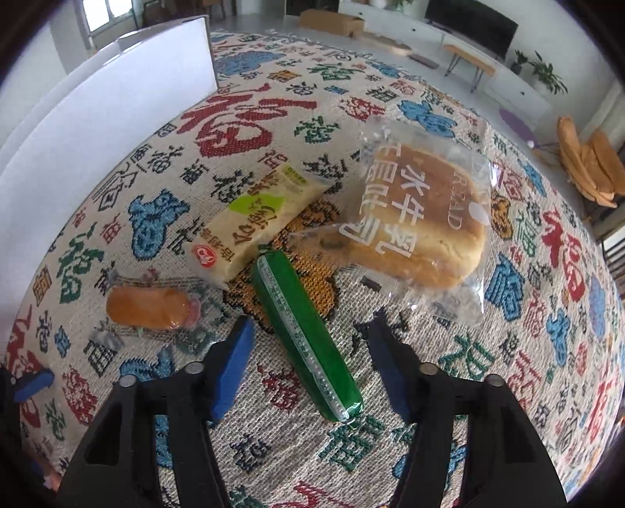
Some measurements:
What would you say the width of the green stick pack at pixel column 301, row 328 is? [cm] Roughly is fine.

2 cm.

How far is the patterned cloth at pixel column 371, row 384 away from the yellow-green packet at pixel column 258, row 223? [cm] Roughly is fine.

11 cm.

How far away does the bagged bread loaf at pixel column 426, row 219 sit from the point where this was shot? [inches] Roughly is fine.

4 in.

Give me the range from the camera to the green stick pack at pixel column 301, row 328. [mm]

104 mm.

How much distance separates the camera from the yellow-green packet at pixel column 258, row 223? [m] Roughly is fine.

0.13 m.

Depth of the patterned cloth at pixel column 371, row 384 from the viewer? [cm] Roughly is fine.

11 cm.

